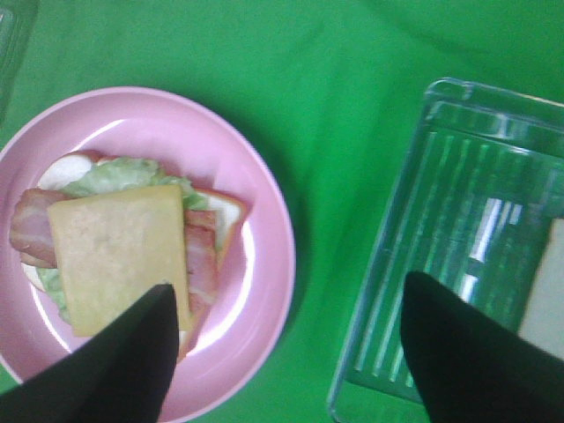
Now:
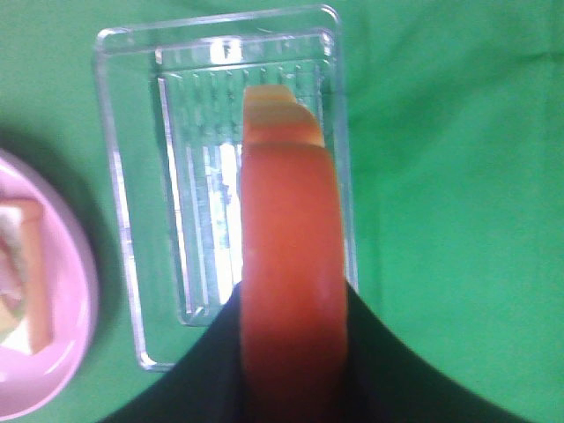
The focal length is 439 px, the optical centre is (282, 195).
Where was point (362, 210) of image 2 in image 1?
out of view
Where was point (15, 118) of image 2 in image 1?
[254, 116]
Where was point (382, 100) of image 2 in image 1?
out of view
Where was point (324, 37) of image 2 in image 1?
out of view
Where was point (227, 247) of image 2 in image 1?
hidden
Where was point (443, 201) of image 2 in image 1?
out of view
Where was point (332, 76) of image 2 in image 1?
out of view
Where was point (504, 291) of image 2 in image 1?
out of view
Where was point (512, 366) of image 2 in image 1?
out of view
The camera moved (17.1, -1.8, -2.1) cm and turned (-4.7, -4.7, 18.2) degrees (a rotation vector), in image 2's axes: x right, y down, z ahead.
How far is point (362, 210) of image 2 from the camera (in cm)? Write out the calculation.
In image 1: out of view, so can't triangulate
Depth by eye ≈ 27.9 cm
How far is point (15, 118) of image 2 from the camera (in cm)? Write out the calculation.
In image 1: (254, 116)
Lens distortion: small
Without the rotation = (254, 116) rotated by (4.7, 4.7, -18.2) degrees = (260, 86)
Disparity in x = 260 − 15 = 245 px
Pixels from centre = 260 − 282 = -22 px
Depth = (focal length × move right − pixels from centre × move ahead) / disparity = (439 × 17.1 − (-22) × (-2.1)) / 245 = (7506.9 − 46.2) / 245 = 7460.7 / 245 = 30.5 cm
